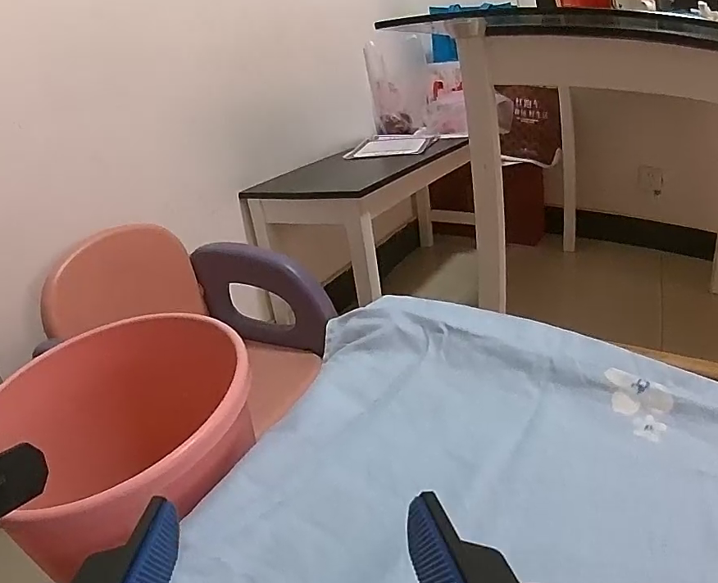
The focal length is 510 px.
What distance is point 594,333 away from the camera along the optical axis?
126.1 cm

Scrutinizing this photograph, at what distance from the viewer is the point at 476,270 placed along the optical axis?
1663 mm

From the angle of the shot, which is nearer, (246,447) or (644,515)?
(644,515)

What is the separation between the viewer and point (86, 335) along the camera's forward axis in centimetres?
38.4

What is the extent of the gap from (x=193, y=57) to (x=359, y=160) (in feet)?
1.615

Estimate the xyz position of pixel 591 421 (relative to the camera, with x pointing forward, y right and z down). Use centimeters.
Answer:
(27.2, 14.1, 7.1)

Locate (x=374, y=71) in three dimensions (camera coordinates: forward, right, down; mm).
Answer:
(1540, 65, -722)

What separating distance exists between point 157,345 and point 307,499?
0.215 metres

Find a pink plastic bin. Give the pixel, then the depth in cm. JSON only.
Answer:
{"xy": [120, 413], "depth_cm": 40.1}

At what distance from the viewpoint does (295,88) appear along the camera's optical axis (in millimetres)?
1244

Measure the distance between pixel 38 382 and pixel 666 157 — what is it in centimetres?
192.6

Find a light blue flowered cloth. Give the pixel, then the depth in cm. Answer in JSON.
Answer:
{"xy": [587, 494], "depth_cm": 22.6}

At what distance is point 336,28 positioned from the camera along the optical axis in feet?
4.477

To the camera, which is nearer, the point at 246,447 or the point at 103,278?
the point at 246,447

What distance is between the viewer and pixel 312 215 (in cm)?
104.1

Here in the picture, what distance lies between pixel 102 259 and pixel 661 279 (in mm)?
1607

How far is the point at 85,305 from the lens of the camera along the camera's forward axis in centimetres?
69.3

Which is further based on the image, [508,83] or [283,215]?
[283,215]

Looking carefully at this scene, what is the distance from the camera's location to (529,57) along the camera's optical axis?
25.33 inches
